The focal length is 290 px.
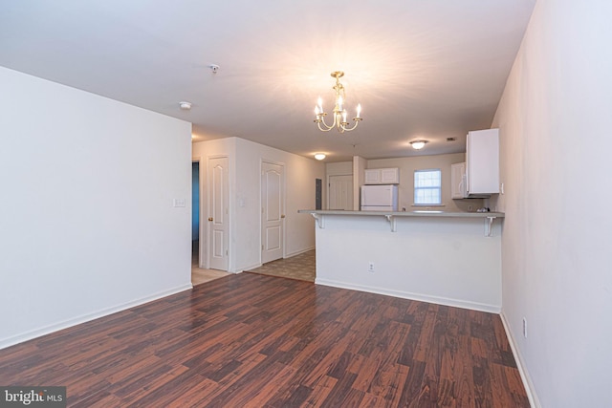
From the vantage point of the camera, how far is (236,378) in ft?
6.65

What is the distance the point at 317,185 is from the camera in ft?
25.6

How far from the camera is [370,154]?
678cm

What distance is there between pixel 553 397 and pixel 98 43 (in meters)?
3.53

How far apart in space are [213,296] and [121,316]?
3.36 feet

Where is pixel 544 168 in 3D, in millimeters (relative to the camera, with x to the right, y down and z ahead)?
(1299, -193, 1568)

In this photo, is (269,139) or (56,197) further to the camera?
(269,139)

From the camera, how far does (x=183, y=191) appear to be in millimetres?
4055

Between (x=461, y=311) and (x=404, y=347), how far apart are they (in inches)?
49.1

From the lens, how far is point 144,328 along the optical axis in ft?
9.33

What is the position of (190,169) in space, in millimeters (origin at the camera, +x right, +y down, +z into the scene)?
(-1674, -500, 4184)

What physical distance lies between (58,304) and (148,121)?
86.7 inches

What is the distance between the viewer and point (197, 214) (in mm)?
8289

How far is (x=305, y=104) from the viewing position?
3.31 m

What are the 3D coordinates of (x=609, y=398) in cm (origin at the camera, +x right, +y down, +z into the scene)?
(98, 63, 93)

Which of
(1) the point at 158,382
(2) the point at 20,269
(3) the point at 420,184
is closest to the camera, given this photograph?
(1) the point at 158,382

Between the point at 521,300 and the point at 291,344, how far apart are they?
185 cm

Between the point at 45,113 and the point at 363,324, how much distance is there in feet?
12.1

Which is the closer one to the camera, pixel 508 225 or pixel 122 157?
pixel 508 225

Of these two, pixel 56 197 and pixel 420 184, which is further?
pixel 420 184

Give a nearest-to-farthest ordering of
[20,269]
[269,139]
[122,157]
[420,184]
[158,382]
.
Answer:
[158,382] < [20,269] < [122,157] < [269,139] < [420,184]

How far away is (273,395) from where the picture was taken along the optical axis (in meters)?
1.86

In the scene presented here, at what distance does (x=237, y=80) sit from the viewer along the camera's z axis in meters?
2.68
